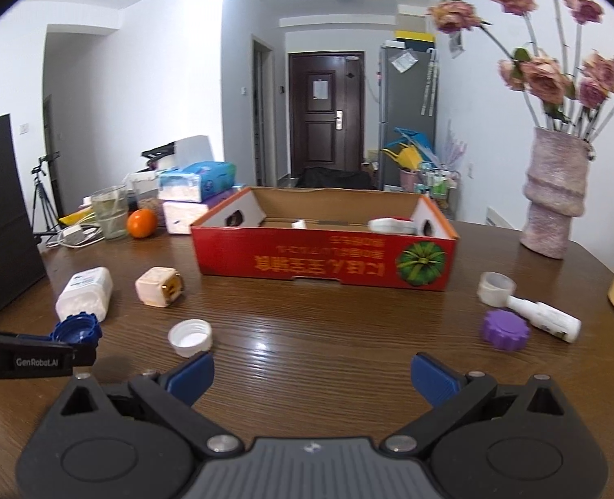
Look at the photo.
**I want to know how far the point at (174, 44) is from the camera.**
I'd say 230.6 centimetres.

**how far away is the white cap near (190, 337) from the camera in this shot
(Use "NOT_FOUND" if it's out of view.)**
Around 25.7 centimetres.

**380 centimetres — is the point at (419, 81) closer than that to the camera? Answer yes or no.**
Yes

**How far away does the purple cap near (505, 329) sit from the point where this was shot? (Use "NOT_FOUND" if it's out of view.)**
24.8 centimetres, roughly.

